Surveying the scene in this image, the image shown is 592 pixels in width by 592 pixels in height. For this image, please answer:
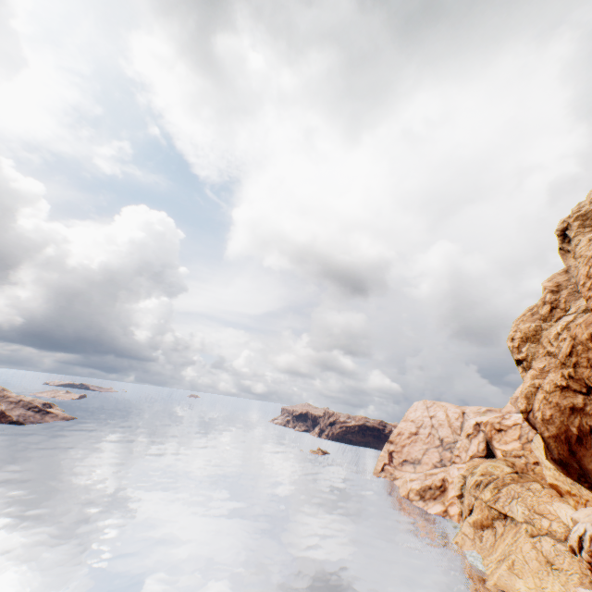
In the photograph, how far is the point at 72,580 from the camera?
3419cm

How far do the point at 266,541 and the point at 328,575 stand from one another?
11711 mm

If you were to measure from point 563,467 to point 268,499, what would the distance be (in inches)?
2711

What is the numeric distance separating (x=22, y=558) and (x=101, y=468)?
38144mm

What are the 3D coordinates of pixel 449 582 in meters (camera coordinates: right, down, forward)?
(23.16, 43.31, 44.78)

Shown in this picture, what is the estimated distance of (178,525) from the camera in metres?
49.8

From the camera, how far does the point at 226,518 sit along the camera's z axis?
54875 mm

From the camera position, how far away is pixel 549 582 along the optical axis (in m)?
43.3

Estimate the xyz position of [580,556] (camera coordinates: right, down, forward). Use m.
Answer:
(41.71, 38.18, 43.41)

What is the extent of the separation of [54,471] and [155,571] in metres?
45.2

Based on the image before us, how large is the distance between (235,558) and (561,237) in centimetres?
5549

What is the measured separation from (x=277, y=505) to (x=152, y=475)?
3157cm

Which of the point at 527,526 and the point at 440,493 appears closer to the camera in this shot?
the point at 527,526

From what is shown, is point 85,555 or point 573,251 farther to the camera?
point 85,555

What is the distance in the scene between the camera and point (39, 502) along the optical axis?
5081 centimetres

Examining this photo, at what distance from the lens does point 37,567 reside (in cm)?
3541

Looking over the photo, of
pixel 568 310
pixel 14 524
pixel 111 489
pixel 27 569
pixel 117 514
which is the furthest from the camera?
pixel 111 489

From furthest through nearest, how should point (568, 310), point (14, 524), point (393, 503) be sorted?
point (393, 503) → point (14, 524) → point (568, 310)

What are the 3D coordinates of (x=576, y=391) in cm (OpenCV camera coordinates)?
(1181, 403, 1245)

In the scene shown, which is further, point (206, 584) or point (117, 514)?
point (117, 514)

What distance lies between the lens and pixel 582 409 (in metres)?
12.2

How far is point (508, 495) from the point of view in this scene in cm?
5750

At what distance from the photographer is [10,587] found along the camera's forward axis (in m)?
31.8
